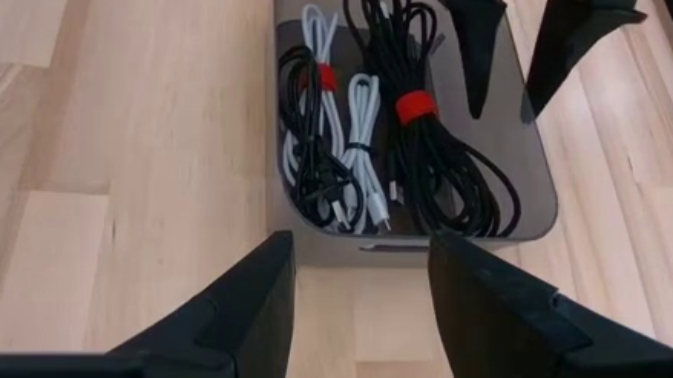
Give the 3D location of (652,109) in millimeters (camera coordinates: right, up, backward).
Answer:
(267, 68, -423)

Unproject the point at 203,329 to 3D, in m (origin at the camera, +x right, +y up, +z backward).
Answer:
(-0.017, -0.018, -0.063)

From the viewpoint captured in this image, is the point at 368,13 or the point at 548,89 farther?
the point at 368,13

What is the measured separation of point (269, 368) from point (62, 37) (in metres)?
0.30

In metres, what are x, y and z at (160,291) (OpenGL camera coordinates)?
(-0.091, -0.053, -0.257)

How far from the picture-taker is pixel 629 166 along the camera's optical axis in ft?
1.28

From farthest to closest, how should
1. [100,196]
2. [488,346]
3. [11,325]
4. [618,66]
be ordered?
[618,66] > [100,196] > [11,325] > [488,346]

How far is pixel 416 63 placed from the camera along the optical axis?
0.31 meters

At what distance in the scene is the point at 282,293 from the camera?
0.08m

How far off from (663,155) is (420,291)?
0.25 meters

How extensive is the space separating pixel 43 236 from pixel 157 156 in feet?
0.23

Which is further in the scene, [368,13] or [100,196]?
[368,13]

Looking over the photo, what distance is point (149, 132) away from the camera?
0.29 meters

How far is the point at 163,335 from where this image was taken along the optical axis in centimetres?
6.1

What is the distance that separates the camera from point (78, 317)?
0.24m

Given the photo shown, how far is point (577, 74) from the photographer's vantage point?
413 millimetres

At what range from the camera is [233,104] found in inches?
12.25

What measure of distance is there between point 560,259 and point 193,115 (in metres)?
0.26

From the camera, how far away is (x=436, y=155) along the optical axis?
286 millimetres

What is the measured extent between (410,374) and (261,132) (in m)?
0.17

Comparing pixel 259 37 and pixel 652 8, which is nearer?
pixel 259 37

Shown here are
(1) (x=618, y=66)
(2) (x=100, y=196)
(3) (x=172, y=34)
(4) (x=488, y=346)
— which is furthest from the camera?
(1) (x=618, y=66)

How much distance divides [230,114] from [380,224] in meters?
0.12
